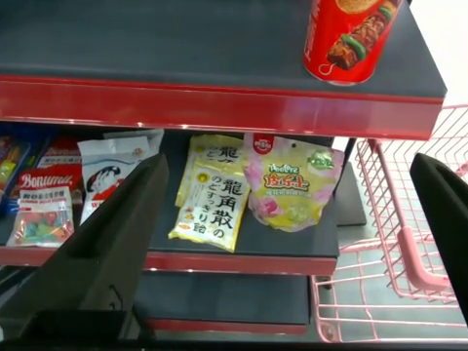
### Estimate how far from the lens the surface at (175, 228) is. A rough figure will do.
0.64 m

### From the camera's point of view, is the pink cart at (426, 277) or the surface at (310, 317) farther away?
the surface at (310, 317)

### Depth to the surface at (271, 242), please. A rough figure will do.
0.64 m

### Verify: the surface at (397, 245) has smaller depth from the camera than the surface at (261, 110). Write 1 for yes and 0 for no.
0

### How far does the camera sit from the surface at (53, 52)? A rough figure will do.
0.30 m

